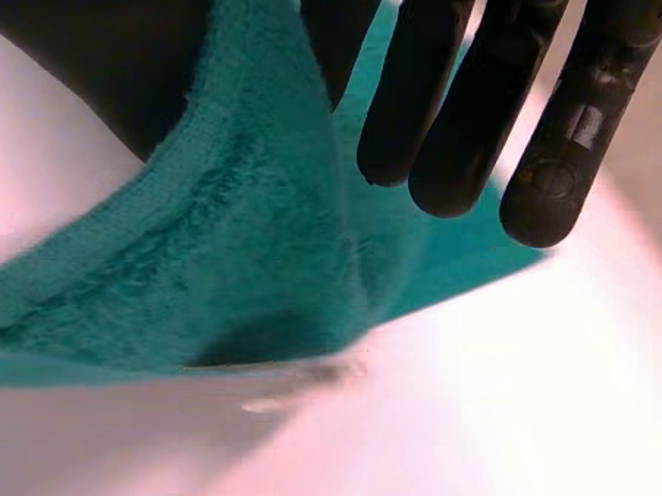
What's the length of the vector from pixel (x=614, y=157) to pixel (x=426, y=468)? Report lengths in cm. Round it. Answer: approx 49 cm
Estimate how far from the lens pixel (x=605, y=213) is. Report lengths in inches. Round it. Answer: Its depth is about 21 in.
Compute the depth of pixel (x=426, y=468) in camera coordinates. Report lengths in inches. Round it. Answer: The depth is 10 in.
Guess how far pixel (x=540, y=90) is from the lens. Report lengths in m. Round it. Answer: Roughly 0.60 m from the viewpoint.
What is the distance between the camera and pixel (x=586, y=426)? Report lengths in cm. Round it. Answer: 33 cm from the camera.
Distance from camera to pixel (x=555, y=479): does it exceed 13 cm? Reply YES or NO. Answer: YES
